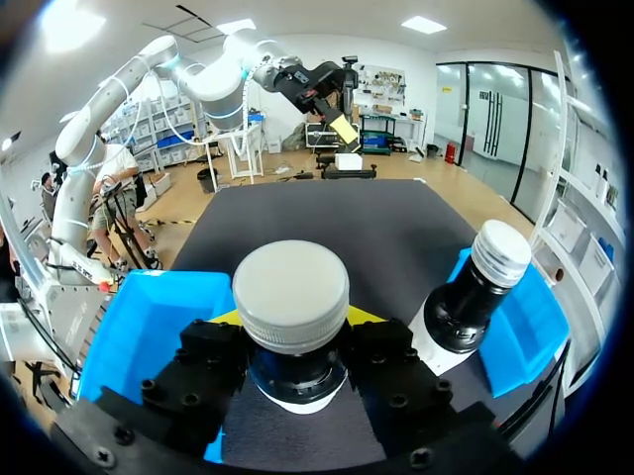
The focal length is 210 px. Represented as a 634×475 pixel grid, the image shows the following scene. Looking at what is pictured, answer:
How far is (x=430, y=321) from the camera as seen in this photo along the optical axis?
0.384 feet

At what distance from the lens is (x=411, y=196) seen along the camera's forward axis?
541 millimetres

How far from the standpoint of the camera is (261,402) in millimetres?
166

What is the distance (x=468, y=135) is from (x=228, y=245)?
4.462m

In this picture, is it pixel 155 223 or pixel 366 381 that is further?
pixel 155 223

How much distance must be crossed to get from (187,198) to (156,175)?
95.9 centimetres

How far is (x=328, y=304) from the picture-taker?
0.220 ft

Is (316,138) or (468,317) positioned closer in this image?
(468,317)

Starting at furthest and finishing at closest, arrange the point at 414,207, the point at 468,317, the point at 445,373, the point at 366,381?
the point at 414,207 > the point at 445,373 > the point at 468,317 > the point at 366,381

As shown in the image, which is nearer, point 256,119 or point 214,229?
point 214,229

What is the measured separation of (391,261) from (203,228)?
399 mm

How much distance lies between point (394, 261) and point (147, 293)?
16.29 inches

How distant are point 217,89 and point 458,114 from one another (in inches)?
180.81

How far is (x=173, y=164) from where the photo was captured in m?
3.583

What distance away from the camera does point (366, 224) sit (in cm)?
43.9

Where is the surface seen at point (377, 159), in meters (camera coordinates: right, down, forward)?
(1.221, -1.211, 3.240)

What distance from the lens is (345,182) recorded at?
2.022 feet

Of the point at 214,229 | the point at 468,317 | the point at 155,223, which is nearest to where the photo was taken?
the point at 468,317

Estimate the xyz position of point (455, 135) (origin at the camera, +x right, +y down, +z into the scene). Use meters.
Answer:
(3.062, -1.978, 3.132)

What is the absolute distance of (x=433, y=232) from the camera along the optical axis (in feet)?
1.331

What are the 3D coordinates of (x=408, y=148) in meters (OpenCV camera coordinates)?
(2.142, -1.719, 3.732)

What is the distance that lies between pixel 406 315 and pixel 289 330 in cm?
25.6

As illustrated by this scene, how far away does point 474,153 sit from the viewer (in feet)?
9.087
